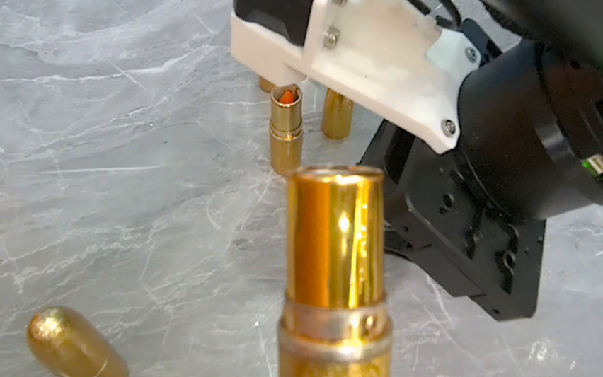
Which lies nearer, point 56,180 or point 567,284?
point 567,284

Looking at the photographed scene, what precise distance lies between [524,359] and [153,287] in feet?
0.622

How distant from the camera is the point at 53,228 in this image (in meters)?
0.270

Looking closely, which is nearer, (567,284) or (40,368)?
(40,368)

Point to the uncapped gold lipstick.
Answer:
(335, 240)

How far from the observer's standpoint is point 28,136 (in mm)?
299

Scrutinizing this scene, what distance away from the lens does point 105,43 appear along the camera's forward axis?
342 millimetres

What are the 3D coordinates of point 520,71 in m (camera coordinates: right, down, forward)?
(0.071, -0.036, 0.146)

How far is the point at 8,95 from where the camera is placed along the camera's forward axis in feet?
1.035

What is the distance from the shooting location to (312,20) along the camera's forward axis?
0.154 metres

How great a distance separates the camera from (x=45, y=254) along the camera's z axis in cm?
26.2

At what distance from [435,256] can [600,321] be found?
0.485 feet

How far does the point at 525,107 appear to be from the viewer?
145 millimetres

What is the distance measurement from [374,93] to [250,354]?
0.139 meters

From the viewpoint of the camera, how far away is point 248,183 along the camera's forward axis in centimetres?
28.6

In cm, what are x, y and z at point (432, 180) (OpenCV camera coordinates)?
(4.5, -0.3, 16.0)

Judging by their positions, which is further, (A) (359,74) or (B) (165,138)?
(B) (165,138)

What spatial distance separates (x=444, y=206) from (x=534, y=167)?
1.23 inches
